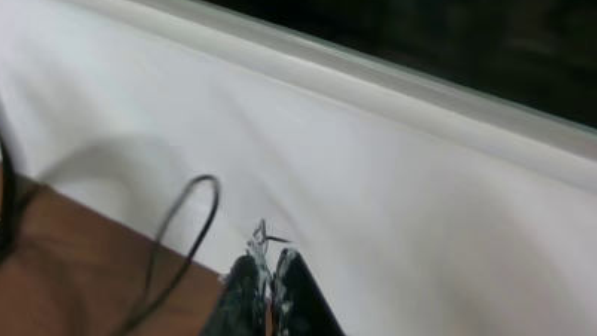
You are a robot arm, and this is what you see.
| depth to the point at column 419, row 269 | 0.535 m |
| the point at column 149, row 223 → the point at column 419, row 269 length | 0.382 m |
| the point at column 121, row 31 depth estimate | 0.488 m |
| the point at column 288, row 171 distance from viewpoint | 0.519 m |
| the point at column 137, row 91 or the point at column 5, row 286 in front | the point at column 137, row 91 |
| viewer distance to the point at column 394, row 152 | 0.451 m |
